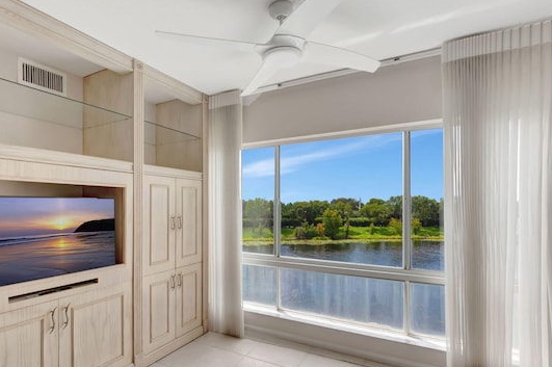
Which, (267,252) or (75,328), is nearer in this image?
(75,328)

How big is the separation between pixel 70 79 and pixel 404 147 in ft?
10.1

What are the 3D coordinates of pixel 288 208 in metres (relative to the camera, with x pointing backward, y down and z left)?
(-3.23, 0.28, -0.13)

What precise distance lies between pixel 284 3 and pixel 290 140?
4.94 feet

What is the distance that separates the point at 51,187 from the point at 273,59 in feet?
6.52

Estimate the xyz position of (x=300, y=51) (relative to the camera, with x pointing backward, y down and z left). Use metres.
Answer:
(-1.73, -0.76, -0.14)

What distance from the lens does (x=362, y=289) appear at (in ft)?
9.46

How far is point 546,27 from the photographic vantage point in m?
2.10

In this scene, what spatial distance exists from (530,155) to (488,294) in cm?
101

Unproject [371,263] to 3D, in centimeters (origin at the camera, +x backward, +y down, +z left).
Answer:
(-285, 77, -90)

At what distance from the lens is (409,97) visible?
8.57 feet

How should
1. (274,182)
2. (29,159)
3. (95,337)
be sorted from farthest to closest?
(274,182) > (95,337) > (29,159)

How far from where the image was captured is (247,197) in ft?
11.3

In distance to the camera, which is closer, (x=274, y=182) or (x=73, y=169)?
(x=73, y=169)

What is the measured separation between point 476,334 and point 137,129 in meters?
3.09

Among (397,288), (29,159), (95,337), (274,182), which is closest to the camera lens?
(29,159)

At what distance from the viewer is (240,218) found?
3.12 meters

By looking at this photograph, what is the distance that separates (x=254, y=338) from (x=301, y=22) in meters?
2.90

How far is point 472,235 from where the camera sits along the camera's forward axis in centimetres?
224

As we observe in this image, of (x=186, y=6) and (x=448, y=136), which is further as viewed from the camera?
(x=448, y=136)

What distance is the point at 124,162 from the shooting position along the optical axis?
2.33 metres

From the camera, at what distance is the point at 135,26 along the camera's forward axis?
6.54ft

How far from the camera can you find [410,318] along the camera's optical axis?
8.81 feet
